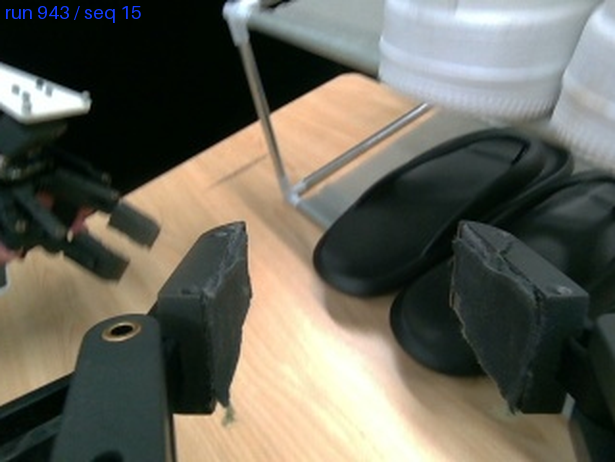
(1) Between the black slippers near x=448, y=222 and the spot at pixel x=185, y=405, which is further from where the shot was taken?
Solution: the black slippers near x=448, y=222
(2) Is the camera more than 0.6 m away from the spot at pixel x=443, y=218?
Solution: no
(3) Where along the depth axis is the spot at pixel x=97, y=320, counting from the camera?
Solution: 0.391 m
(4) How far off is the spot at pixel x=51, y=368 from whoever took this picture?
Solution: 0.364 m
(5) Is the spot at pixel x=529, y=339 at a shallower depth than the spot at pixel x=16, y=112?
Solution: yes
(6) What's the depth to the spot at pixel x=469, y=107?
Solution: 0.155 m
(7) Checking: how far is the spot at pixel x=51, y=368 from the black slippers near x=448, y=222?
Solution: 0.359 m
